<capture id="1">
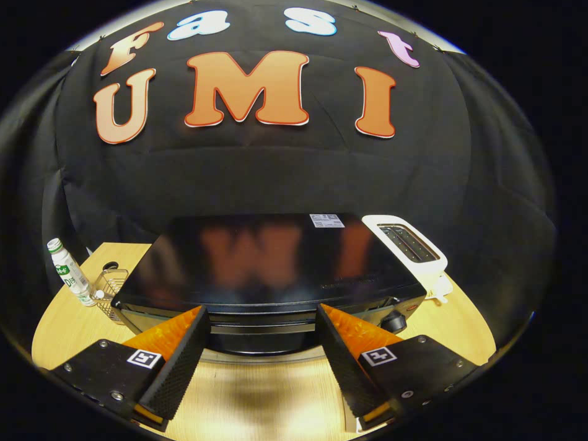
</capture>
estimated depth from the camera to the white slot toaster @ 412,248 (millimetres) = 323
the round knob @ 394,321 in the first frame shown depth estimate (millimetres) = 180
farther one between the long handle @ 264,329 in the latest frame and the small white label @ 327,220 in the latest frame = small white label
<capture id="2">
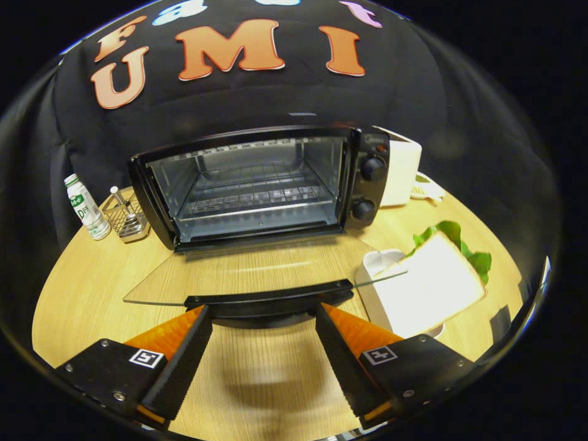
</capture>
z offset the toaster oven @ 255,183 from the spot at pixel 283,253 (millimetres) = 96
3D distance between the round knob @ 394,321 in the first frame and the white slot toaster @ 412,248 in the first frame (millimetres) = 189
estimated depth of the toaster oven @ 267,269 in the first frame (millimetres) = 194
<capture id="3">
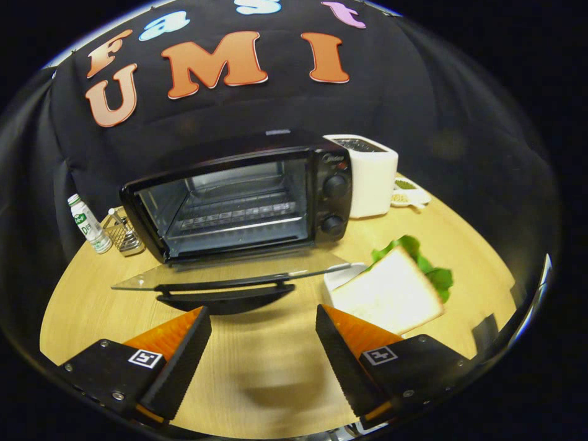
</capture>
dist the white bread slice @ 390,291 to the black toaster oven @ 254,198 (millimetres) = 347
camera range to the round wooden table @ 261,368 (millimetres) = 180
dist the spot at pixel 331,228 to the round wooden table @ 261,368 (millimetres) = 253
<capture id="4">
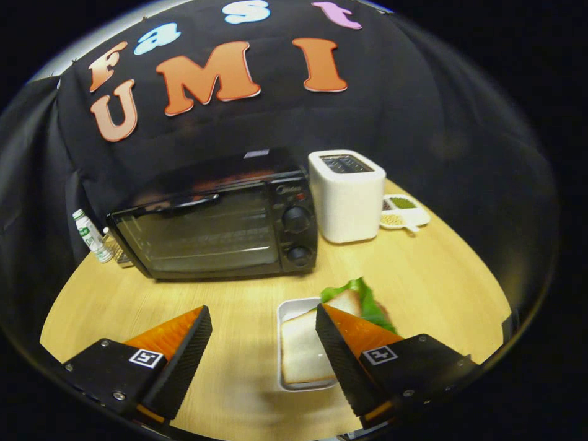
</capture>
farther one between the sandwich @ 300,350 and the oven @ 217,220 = oven
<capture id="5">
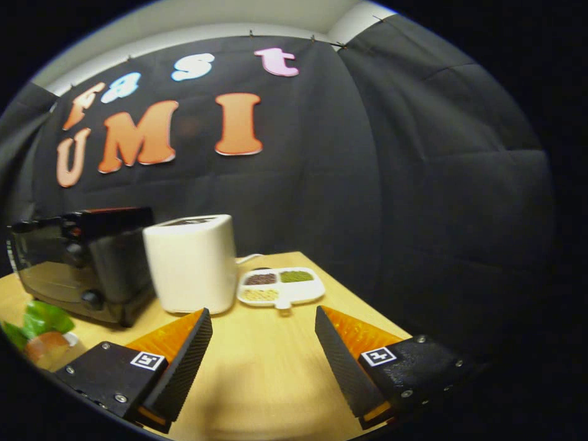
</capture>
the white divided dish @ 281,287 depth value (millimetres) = 308
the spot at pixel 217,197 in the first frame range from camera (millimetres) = 573
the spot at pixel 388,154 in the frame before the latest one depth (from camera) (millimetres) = 695
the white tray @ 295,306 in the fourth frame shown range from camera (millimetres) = 250
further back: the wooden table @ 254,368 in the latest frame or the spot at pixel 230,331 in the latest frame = spot at pixel 230,331 in the latest frame
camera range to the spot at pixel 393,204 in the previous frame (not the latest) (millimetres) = 479
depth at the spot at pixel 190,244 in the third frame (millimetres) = 329
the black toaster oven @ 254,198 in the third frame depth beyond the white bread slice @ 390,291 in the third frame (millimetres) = 253
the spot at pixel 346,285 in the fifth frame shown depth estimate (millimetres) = 745
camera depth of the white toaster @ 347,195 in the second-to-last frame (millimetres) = 335
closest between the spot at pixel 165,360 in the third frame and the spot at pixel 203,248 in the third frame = spot at pixel 165,360 in the third frame
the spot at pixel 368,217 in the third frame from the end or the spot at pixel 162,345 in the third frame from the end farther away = spot at pixel 368,217 in the third frame from the end
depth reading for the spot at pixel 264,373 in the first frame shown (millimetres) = 221
